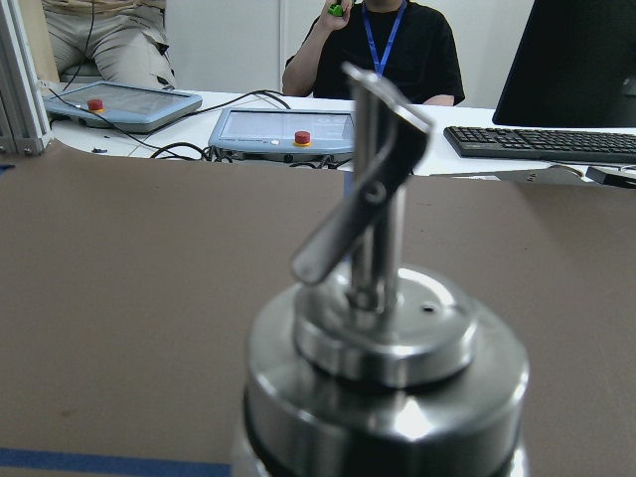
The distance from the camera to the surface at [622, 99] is 67 cm.
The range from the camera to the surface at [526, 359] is 33 cm.
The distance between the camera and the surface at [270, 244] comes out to 43 cm.
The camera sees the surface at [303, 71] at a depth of 150 cm.
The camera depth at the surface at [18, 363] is 30 cm.
